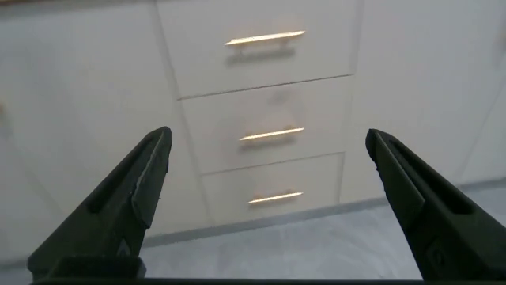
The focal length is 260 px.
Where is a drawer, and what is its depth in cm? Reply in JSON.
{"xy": [217, 67], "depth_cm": 58.1}
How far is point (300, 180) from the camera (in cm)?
82.5
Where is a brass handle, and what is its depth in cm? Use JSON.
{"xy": [283, 36], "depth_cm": 55.2}
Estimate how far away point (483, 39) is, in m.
0.655
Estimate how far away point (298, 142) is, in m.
0.735
